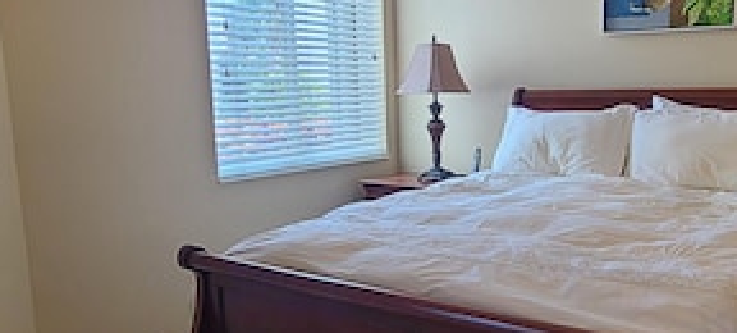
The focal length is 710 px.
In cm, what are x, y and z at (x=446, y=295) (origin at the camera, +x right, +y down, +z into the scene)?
(18, 30, 160)

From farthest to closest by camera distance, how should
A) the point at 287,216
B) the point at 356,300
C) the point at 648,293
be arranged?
the point at 287,216 → the point at 356,300 → the point at 648,293

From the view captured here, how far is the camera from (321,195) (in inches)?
144

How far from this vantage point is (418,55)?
3535mm

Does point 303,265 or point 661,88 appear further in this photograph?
point 661,88

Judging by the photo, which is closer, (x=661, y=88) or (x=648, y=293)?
(x=648, y=293)

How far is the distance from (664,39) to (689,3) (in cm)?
19

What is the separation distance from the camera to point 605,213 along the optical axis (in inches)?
86.7

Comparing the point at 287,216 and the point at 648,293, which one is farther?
the point at 287,216

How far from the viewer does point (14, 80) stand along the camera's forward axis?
2537 millimetres

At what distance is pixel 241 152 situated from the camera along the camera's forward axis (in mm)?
3281

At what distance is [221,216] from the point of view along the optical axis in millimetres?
3201

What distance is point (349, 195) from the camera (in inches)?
151

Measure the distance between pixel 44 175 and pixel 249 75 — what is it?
0.99m

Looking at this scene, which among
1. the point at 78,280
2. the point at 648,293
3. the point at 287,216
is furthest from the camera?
the point at 287,216

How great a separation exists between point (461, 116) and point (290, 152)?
964mm

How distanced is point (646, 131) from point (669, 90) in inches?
13.8

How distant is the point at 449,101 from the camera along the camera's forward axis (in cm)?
387

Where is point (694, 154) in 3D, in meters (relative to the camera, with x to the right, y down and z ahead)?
(1.28, -0.04, 2.66)

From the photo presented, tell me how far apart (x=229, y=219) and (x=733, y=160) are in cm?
212

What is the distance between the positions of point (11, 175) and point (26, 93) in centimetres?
29

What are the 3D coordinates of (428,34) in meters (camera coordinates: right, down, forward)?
(0.34, -0.72, 3.91)

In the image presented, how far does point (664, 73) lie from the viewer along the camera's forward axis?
3123mm
